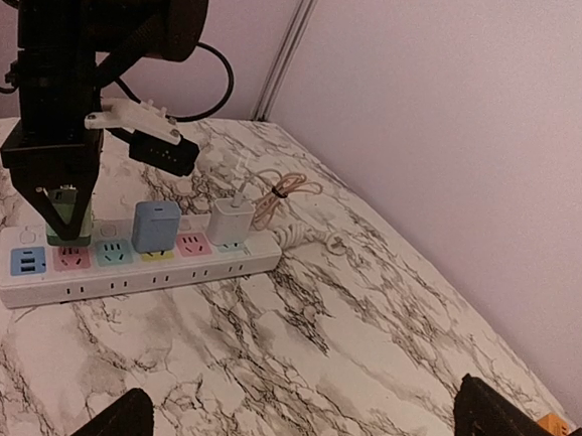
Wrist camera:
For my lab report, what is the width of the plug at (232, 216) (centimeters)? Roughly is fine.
I'd estimate 4 centimeters.
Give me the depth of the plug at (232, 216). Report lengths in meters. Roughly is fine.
It's roughly 0.35 meters from the lens.
